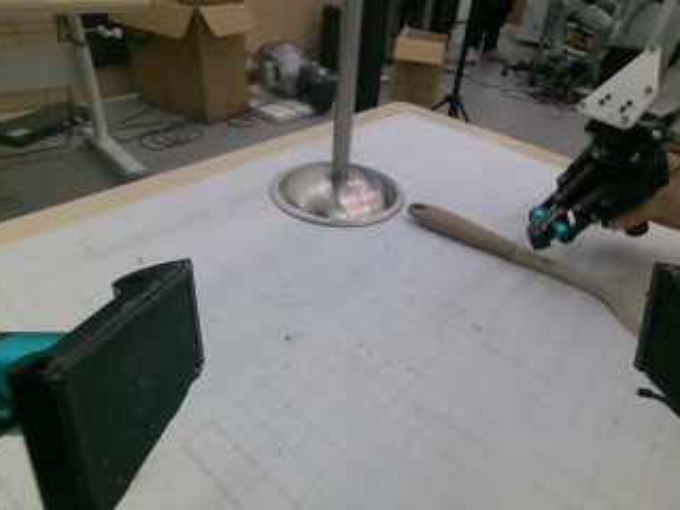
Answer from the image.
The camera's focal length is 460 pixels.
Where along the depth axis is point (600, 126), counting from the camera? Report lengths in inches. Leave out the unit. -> 14.7
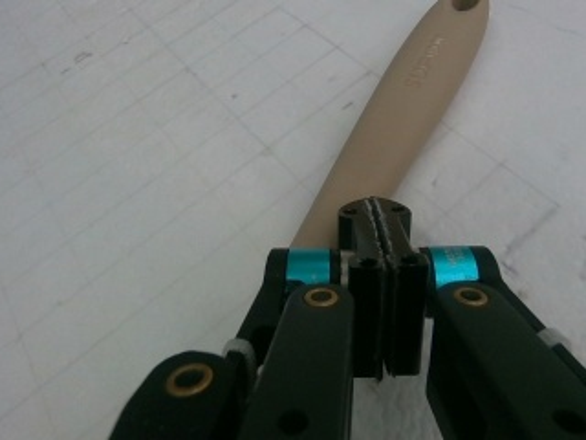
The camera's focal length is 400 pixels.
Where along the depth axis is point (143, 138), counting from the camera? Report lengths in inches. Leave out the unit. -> 6.1
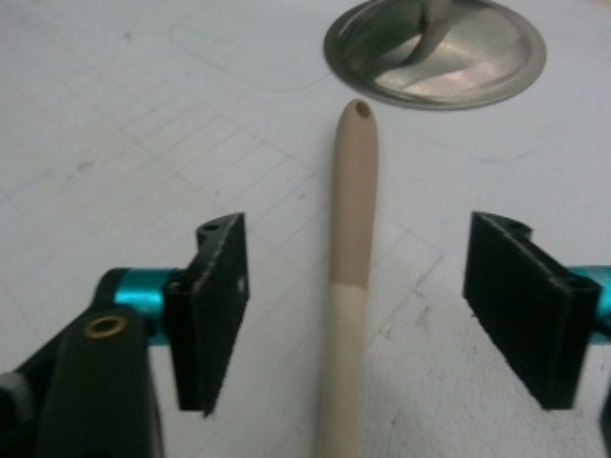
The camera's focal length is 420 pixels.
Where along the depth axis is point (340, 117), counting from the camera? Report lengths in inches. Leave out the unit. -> 9.1
